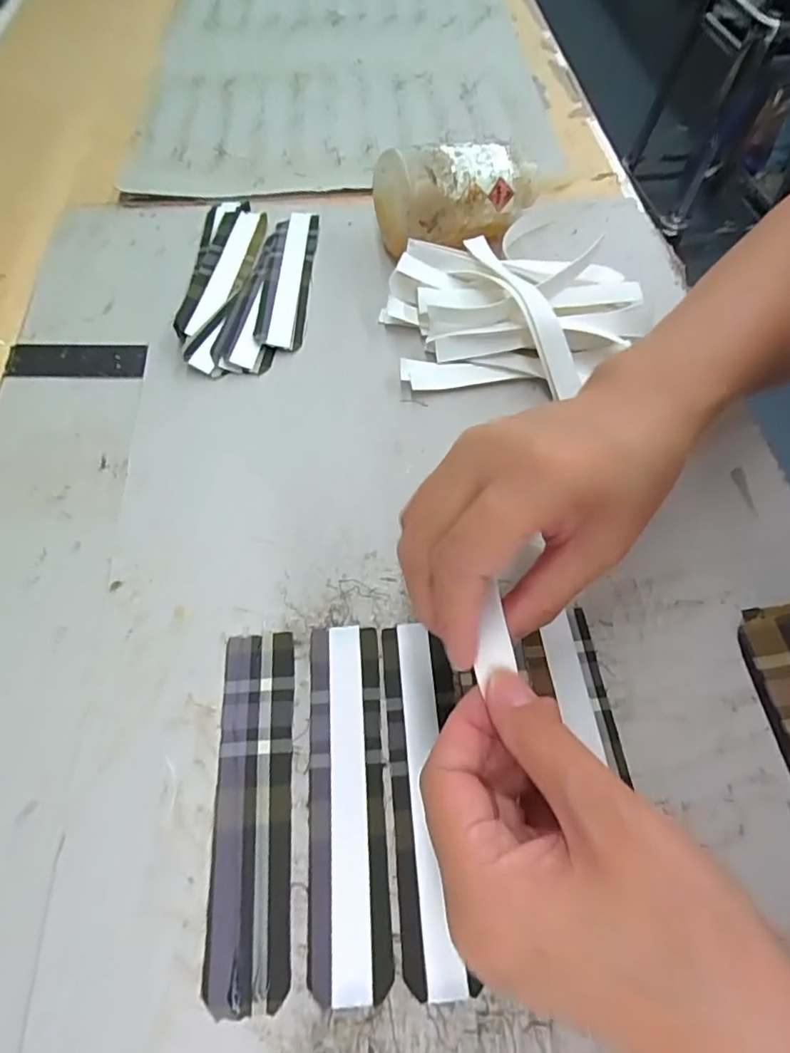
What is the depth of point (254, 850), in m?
0.24
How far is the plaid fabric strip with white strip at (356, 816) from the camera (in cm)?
24.3
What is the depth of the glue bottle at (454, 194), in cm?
40.1
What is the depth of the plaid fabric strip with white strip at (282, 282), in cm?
40.6
